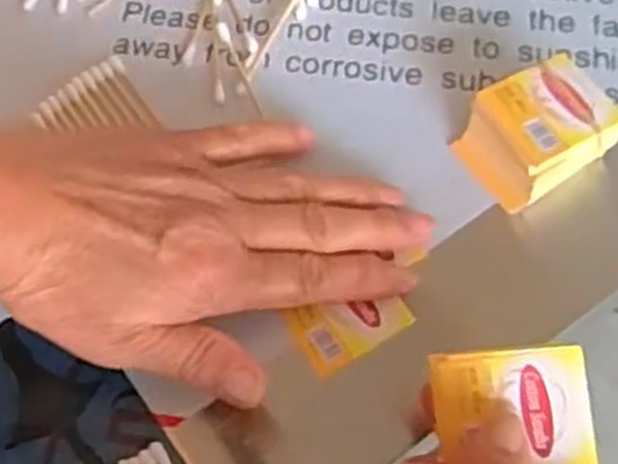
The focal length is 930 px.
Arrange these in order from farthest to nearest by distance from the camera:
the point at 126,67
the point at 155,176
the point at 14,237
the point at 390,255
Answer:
the point at 126,67
the point at 390,255
the point at 155,176
the point at 14,237

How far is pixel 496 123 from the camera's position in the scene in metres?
0.373

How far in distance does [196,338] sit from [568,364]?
0.410 ft

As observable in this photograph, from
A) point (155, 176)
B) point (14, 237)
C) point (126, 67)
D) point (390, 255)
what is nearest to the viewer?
point (14, 237)

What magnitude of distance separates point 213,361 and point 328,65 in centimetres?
15.7

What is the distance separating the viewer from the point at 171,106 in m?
0.401

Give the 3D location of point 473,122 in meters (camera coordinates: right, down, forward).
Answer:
(0.067, -0.045, 0.384)

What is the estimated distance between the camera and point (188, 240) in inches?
12.64

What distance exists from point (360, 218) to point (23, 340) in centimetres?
13.7

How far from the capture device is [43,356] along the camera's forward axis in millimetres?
350

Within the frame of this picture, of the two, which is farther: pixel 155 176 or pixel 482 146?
pixel 482 146

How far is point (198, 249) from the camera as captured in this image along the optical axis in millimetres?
321

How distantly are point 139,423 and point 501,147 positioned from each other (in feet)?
0.577

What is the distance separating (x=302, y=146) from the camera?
0.379m

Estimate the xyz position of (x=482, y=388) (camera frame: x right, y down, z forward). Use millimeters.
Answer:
(58, 52, 315)

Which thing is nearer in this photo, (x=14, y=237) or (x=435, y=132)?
(x=14, y=237)

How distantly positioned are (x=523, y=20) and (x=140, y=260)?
0.219m

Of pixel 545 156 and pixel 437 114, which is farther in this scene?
pixel 437 114

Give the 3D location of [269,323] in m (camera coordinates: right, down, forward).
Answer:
(-0.028, 0.063, 0.648)

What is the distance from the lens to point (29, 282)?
0.302 meters

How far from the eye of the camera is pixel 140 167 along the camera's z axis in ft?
1.094

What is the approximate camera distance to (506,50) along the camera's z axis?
41.8 centimetres

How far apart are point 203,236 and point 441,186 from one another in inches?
4.39
